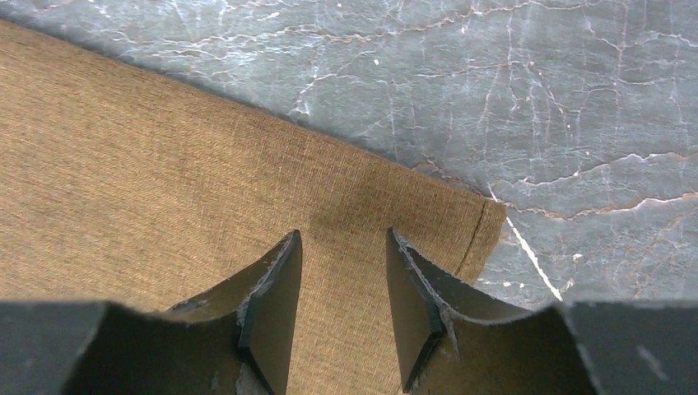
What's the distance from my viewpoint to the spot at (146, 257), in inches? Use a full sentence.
The camera is separated from the spot at (146, 257) by 7.2 inches.

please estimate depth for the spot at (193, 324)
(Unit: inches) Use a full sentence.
From where the picture was taken, the spot at (193, 324) is about 1.7 inches away.

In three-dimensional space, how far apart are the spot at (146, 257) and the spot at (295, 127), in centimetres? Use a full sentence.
Going straight from the spot at (146, 257) to the spot at (295, 127) covers 10.4 centimetres.

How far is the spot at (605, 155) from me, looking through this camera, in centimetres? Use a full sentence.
The z-distance from the camera to the spot at (605, 155) is 15.8 centimetres.

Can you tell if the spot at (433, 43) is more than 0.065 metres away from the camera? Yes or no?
yes

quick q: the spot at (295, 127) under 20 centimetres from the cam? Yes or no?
yes

